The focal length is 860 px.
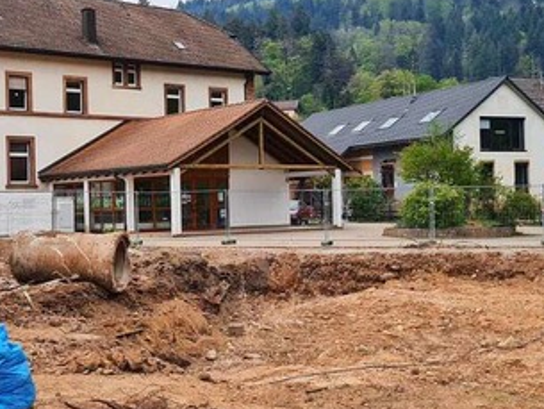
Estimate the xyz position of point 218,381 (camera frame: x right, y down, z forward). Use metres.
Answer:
(-0.59, 1.94, 9.49)

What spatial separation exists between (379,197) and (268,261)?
1993 cm

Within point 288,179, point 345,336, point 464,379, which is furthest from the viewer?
point 288,179

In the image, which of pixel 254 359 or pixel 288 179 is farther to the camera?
pixel 288 179

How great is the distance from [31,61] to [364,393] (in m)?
28.1

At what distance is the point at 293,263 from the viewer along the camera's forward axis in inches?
755

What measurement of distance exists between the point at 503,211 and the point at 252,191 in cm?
874

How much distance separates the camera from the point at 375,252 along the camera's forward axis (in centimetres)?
2047

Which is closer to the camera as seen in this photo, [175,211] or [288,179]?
[175,211]

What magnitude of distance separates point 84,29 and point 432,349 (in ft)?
90.8

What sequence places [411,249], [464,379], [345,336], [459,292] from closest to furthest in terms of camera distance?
[464,379] → [345,336] → [459,292] → [411,249]

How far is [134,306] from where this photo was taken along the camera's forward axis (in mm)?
14361

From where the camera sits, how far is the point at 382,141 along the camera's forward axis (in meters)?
49.2

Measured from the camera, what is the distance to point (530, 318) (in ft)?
47.0

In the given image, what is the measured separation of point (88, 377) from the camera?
344 inches

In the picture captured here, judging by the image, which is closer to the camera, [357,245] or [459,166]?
[357,245]

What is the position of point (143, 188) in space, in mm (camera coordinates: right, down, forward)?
(-4453, -558, 29725)

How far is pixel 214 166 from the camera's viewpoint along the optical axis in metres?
28.7

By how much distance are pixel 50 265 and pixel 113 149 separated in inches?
737

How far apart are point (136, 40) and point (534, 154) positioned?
23891mm

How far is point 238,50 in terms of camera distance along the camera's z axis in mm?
42095

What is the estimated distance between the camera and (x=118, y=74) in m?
36.6

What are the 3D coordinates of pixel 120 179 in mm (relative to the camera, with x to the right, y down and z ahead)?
(-5308, -876, 29934)
